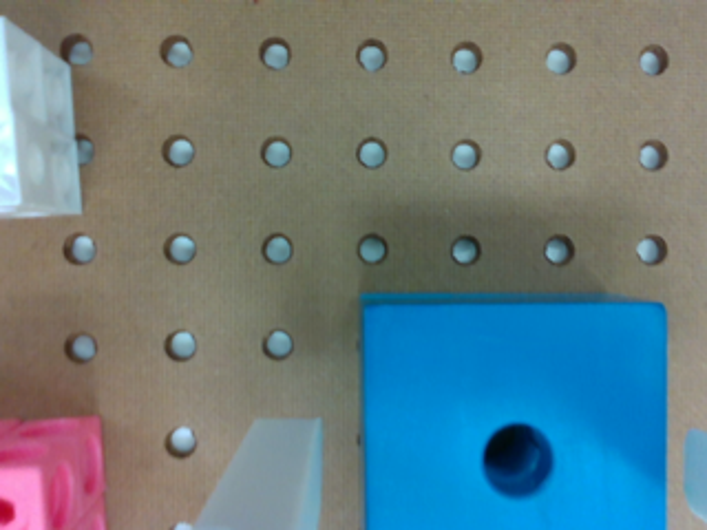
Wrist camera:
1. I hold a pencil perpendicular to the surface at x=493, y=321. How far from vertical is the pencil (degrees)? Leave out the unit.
0
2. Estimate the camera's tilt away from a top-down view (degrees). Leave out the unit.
3
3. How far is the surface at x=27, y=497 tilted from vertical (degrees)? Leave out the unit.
86
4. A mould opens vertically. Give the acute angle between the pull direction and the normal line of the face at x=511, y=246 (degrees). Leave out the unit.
0
